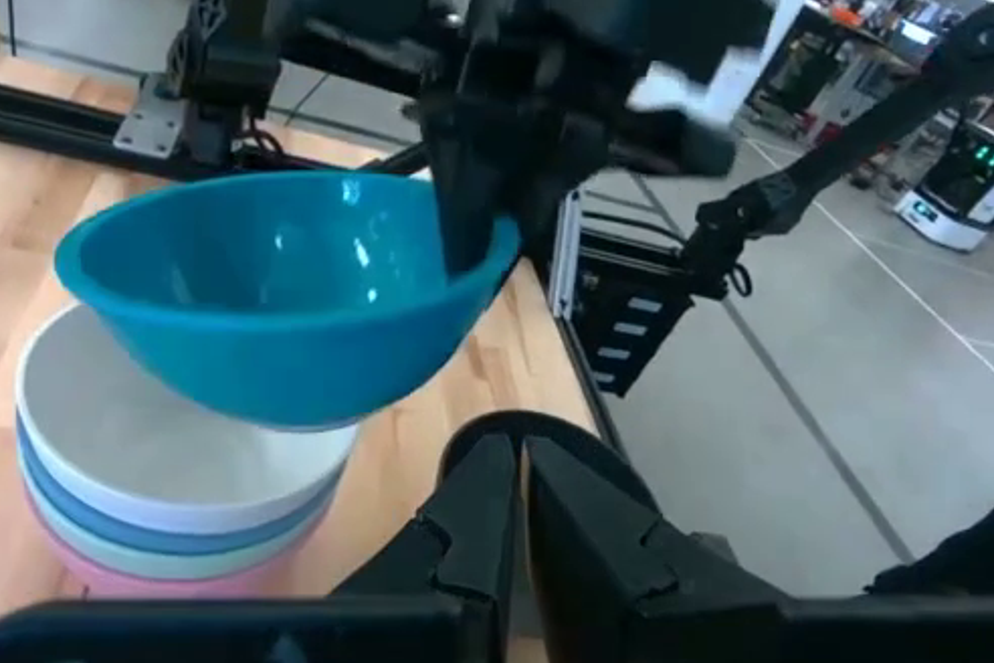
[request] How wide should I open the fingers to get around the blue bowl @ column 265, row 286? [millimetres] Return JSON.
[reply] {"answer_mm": 118}
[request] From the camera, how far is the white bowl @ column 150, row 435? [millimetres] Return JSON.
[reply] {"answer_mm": 299}
